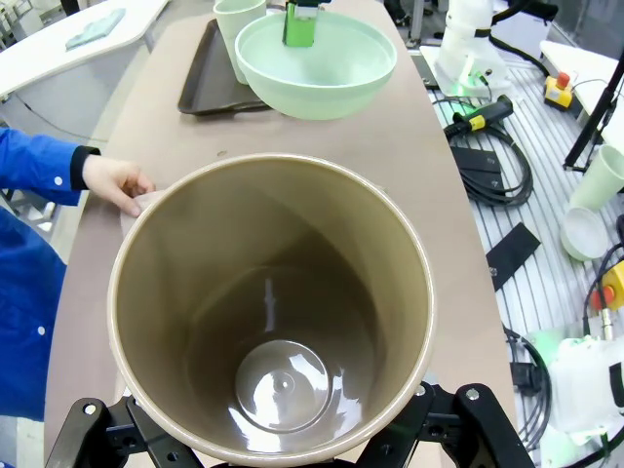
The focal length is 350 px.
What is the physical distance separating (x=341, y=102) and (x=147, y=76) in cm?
65.8

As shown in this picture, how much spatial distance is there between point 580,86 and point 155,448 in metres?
1.138

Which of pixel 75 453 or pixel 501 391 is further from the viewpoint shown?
pixel 501 391

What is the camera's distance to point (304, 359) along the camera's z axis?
161 mm

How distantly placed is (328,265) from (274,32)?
0.689ft

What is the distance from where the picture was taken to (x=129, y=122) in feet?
1.971

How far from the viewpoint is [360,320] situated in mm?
143

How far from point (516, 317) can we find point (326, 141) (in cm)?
42.5

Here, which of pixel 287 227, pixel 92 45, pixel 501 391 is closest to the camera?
pixel 287 227

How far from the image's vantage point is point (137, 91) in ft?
2.133

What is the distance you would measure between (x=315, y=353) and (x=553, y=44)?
124.6cm

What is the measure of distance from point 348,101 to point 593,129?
570mm

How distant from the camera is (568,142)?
0.693 meters

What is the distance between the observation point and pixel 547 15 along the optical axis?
1.512 meters

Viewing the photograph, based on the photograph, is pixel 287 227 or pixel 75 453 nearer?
pixel 75 453

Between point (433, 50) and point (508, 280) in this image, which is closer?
point (508, 280)

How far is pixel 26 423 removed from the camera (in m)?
1.109

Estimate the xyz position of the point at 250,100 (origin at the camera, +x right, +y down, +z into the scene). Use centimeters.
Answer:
(-9.6, -24.7, 58.4)

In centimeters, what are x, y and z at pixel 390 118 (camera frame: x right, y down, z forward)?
(14.1, -20.2, 54.7)

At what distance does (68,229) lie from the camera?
1.532 metres

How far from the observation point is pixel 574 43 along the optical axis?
7.353 ft

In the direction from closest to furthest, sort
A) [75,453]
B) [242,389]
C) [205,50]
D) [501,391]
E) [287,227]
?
[75,453] → [287,227] → [242,389] → [501,391] → [205,50]

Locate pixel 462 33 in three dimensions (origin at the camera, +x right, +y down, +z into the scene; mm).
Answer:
(373, -491, 677)
